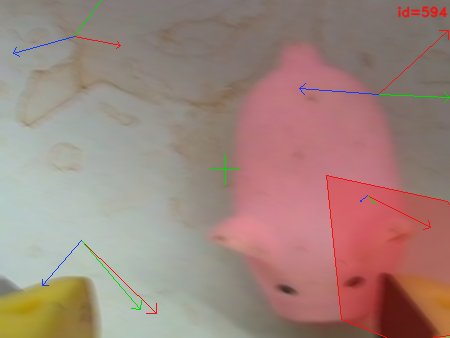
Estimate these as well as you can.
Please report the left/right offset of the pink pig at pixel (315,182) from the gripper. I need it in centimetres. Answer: Probably 1.4 centimetres right.
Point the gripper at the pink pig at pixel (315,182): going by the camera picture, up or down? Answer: Up, as the camera sees it.
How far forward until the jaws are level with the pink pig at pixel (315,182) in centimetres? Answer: That'd be 1.1 centimetres.
